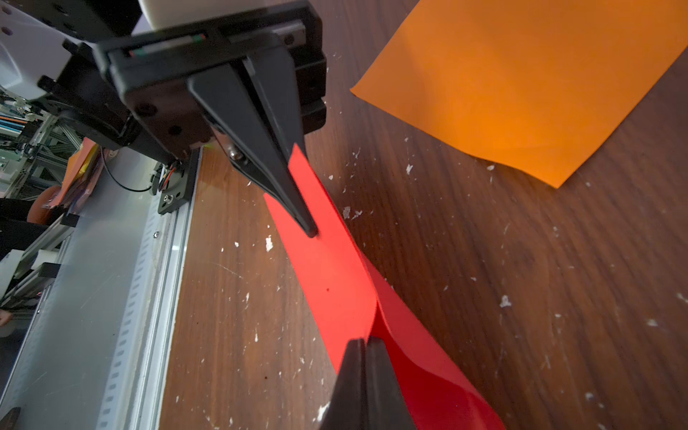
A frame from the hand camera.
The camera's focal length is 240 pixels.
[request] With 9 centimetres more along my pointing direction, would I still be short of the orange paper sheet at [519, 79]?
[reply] Yes.
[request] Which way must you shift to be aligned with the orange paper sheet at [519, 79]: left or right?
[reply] Right.
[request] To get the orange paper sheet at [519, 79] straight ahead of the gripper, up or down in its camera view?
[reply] Up.
